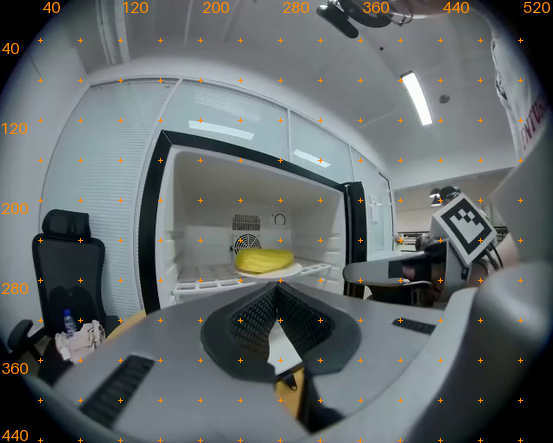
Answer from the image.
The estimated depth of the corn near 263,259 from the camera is 0.240 m.
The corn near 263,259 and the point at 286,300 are 0.155 m apart.
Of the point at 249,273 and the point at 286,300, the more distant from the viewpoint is the point at 249,273.
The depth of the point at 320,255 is 0.348 m.
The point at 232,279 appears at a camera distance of 0.207 m.
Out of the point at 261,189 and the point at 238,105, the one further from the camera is the point at 238,105.
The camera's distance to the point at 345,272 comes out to 0.150 m.
